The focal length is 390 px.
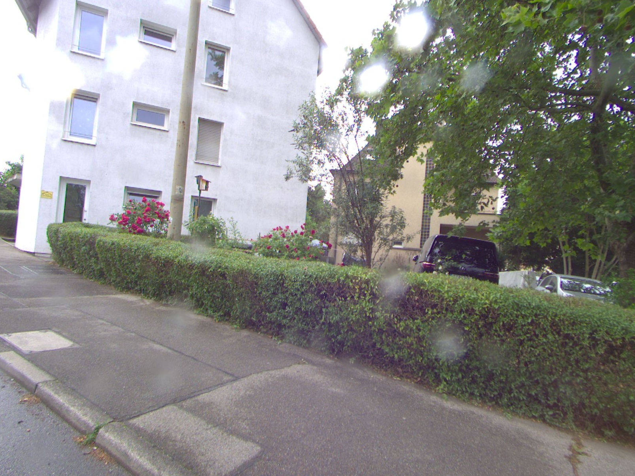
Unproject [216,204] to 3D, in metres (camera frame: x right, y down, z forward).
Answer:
(-3.71, -1.19, 14.45)

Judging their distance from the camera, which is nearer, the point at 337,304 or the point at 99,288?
the point at 337,304

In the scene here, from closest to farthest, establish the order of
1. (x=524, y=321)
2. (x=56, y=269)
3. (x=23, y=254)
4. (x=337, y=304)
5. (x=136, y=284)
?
1. (x=524, y=321)
2. (x=337, y=304)
3. (x=136, y=284)
4. (x=56, y=269)
5. (x=23, y=254)

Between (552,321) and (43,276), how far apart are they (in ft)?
30.9

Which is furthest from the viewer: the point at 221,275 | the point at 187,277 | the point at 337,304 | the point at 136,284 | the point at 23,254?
the point at 23,254

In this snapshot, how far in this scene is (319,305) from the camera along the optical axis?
4762 mm

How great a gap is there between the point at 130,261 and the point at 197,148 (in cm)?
773

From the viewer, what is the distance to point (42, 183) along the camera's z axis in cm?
1218

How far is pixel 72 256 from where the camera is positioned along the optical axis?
32.3ft

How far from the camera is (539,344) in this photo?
3.35 metres

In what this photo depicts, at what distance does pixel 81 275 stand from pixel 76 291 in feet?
7.26

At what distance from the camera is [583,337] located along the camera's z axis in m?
3.22

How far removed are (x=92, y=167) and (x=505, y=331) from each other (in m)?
13.2

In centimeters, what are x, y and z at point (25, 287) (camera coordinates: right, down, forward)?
(-532, 88, 713)

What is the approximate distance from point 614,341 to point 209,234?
753 centimetres

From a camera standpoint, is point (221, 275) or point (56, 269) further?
point (56, 269)

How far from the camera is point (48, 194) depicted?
1221cm

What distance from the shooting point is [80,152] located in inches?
496

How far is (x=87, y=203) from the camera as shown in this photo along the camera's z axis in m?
12.9

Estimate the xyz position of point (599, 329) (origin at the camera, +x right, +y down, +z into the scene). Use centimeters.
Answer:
(227, 71, 313)

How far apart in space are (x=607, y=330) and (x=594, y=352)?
0.26 meters

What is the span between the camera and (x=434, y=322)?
3941mm
